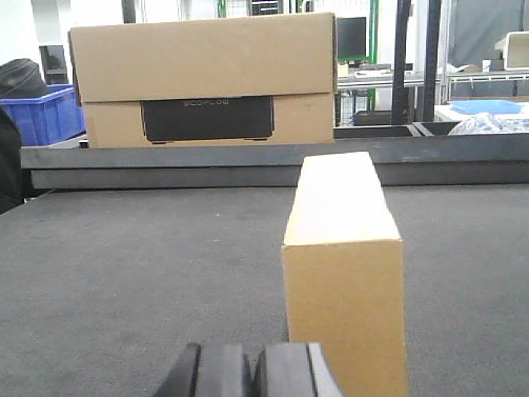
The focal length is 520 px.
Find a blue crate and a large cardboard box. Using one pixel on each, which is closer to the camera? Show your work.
Blue crate: at (51, 118), depth ≈ 170.5 cm
Large cardboard box: at (343, 244), depth ≈ 21.5 cm
Comparison: 21.5 < 170.5
Answer: large cardboard box
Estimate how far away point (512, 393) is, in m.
0.362
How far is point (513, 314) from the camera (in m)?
0.467
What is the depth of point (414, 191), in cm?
88.2
